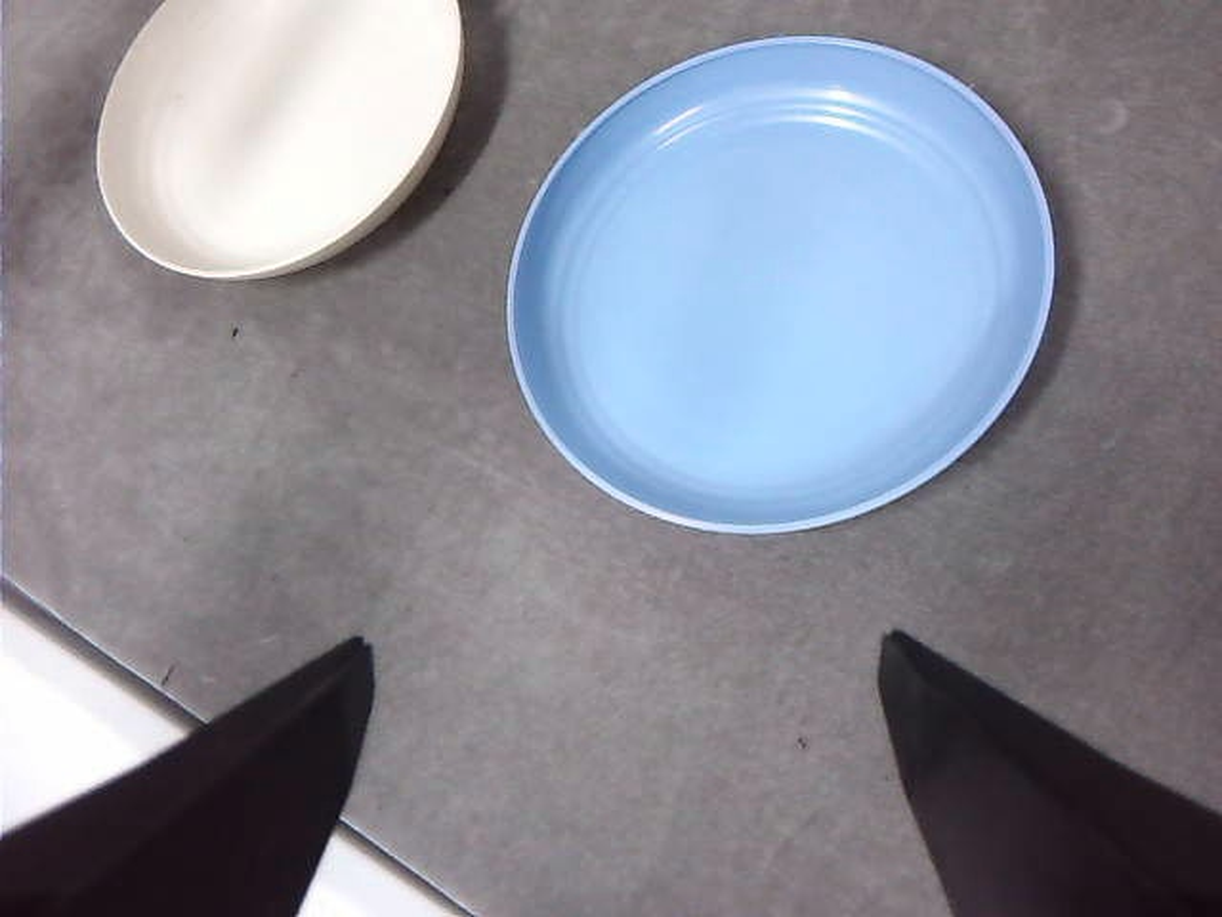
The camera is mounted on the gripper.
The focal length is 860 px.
So which is further, the white plate @ [283, 132] or the blue plate @ [785, 277]?
A: the blue plate
B: the white plate
Answer: B: the white plate
With the gripper opened to 100 millimeters, will the blue plate @ [785, 277] fit between the fingers?
A: No
B: Yes
Answer: A: No
